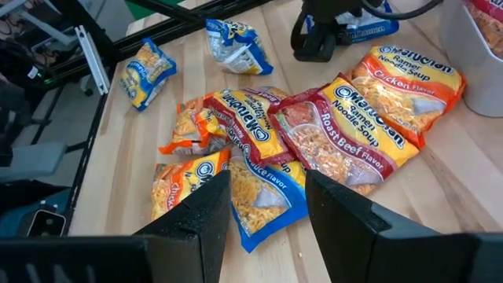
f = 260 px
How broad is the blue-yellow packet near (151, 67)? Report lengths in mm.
108 millimeters.
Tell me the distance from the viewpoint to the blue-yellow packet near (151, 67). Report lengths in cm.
48.7 centimeters.
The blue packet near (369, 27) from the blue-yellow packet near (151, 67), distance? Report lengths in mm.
383 millimeters.
